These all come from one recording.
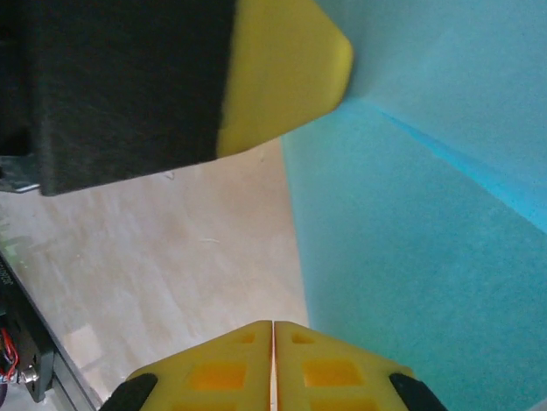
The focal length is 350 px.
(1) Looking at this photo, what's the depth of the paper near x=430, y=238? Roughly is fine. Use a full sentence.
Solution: Along the camera's viewing axis, the paper near x=430, y=238 is 3 inches out.
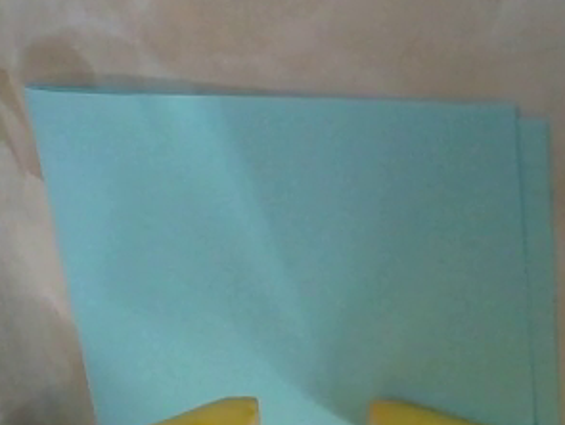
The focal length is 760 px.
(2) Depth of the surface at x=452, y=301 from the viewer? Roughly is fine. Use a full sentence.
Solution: Along the camera's viewing axis, the surface at x=452, y=301 is 3 inches out.
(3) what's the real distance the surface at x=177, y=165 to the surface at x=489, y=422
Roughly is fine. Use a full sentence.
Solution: In the real scene, the surface at x=177, y=165 and the surface at x=489, y=422 are separated by 2 inches, point to point.
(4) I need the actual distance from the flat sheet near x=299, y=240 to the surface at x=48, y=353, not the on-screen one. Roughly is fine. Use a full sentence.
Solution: The segment joining the flat sheet near x=299, y=240 and the surface at x=48, y=353 has a length of 4 inches.
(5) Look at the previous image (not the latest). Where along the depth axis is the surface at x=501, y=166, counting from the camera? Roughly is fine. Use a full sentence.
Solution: By my estimate, the surface at x=501, y=166 is 3 inches from the camera.
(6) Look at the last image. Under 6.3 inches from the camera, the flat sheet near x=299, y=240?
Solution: yes
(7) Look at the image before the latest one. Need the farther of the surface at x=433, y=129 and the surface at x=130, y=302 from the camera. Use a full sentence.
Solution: Of the surface at x=433, y=129 and the surface at x=130, y=302, the more distant from the viewpoint is the surface at x=130, y=302.
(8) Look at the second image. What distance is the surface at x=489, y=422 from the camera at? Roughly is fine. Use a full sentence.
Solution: Seen from the camera, the surface at x=489, y=422 lies at a depth of 3 inches.
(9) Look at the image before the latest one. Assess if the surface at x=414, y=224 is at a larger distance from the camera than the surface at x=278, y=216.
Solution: no
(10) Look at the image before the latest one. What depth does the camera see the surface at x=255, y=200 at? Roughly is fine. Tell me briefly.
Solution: The surface at x=255, y=200 is at a depth of 4 inches.
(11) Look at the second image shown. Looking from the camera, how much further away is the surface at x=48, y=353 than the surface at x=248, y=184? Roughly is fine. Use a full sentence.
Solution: The difference in camera distance, the surface at x=48, y=353 minus the surface at x=248, y=184, is 3 inches.
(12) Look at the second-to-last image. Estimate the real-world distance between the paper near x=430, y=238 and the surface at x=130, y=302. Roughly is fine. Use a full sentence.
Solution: The straight-line distance between the paper near x=430, y=238 and the surface at x=130, y=302 is 6 inches.
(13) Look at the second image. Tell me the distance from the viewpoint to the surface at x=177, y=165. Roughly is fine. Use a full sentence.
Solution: The distance between the lens and the surface at x=177, y=165 is 4 inches.
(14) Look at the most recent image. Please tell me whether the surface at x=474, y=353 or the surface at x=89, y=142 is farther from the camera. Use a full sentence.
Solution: As for the surface at x=474, y=353 and the surface at x=89, y=142, the farther away is the surface at x=89, y=142.
